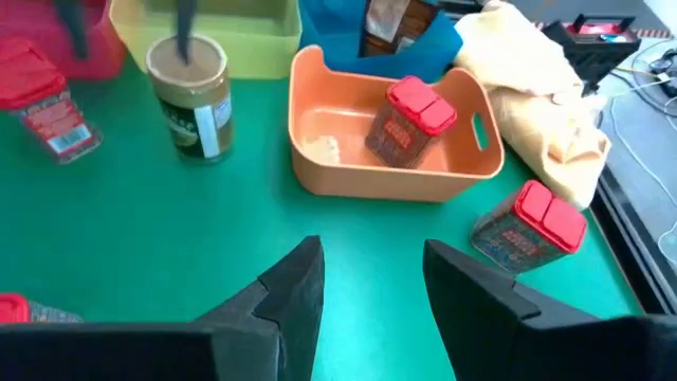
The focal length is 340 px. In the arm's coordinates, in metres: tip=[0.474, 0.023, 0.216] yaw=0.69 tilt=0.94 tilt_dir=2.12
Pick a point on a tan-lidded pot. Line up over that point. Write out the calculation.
Tan-lidded pot: pixel (191, 86)
Going straight down, the gripper lands at: (309, 346)
Error right in the picture: about -0.108 m
Error up in the picture: about 0.158 m
Picture right, in the arm's axes = (cos(yaw), sin(yaw)) = (cos(0.69), sin(0.69)) = (0.771, 0.637)
Picture up, in the arm's axes = (-sin(yaw), cos(yaw)) = (-0.637, 0.771)
Move = error right * picture right + error up * picture up = -0.108 * (0.771, 0.637) + 0.158 * (-0.637, 0.771) = (-0.184, 0.053) m
Target = tip + move = (0.474, 0.023) + (-0.184, 0.053) = (0.290, 0.076) m
Distance to move = sqrt((-0.184)^2 + 0.053^2) = 0.191 m
Lined up to begin with (within 0.02 m)? 0.191 >= 0.02, so no
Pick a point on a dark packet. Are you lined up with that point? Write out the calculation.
Dark packet: pixel (398, 19)
Going straight down, the gripper lands at: (309, 346)
Error right in the picture: about 0.077 m
Error up in the picture: about 0.348 m
Picture right, in the arm's axes = (cos(yaw), sin(yaw)) = (cos(0.69), sin(0.69)) = (0.771, 0.637)
Picture up, in the arm's axes = (-sin(yaw), cos(yaw)) = (-0.637, 0.771)
Move = error right * picture right + error up * picture up = 0.077 * (0.771, 0.637) + 0.348 * (-0.637, 0.771) = (-0.162, 0.317) m
Target = tip + move = (0.474, 0.023) + (-0.162, 0.317) = (0.312, 0.340) m
Distance to move = sqrt((-0.162)^2 + 0.317^2) = 0.356 m
Lined up (within 0.02 m)? 0.356 >= 0.02, so no
